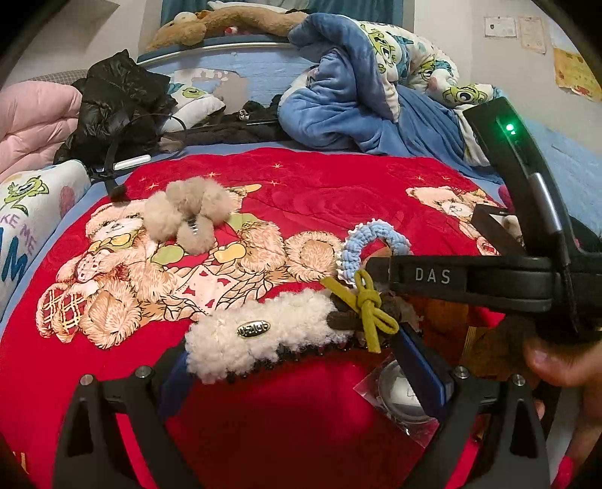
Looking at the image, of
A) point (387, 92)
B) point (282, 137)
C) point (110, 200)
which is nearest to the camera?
point (110, 200)

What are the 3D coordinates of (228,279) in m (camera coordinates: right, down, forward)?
(-0.063, 0.019, 0.190)

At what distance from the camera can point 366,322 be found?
0.291ft

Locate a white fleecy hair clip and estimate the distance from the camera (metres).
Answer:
(260, 331), 0.087 metres

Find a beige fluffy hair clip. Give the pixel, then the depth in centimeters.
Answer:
[192, 214], 22.5 centimeters

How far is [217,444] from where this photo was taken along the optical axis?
86 millimetres

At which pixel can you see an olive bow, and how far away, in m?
(371, 301), 0.094 m

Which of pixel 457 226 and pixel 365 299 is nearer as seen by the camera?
pixel 365 299

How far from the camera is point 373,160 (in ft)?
1.772

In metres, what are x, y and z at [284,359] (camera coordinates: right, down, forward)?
(-0.007, 0.043, 0.091)

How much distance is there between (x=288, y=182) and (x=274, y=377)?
1.089 ft

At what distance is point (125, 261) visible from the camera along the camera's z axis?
18.8 cm

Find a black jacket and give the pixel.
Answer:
(120, 102)

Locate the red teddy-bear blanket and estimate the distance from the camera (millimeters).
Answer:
(320, 196), 348 millimeters

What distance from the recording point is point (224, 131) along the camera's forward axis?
0.707 m

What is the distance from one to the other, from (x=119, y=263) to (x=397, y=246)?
266 mm

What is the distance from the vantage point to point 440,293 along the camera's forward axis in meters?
0.081

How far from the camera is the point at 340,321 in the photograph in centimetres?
9.4

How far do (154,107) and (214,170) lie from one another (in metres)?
0.632

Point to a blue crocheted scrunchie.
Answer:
(376, 241)

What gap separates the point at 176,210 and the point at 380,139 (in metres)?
0.671

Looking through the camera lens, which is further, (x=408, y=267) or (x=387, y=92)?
(x=387, y=92)

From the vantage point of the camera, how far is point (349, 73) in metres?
0.535
